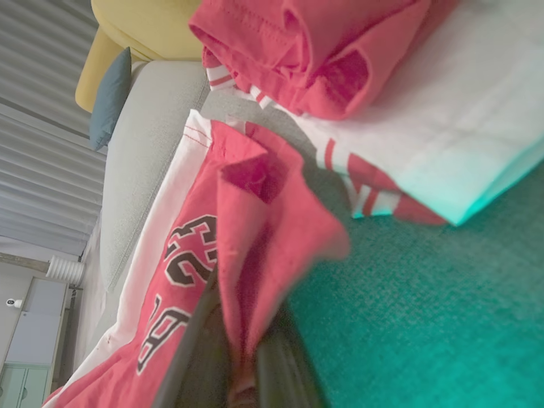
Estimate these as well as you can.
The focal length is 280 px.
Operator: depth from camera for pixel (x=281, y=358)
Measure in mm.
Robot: 59 millimeters
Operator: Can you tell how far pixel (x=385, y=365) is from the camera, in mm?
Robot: 83 millimeters
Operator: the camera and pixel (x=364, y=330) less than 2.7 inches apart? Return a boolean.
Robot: false
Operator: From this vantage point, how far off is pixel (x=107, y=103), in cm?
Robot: 140.8 centimeters
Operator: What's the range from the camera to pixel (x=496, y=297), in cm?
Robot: 7.2 centimeters
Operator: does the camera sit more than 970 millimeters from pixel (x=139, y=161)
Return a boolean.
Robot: false
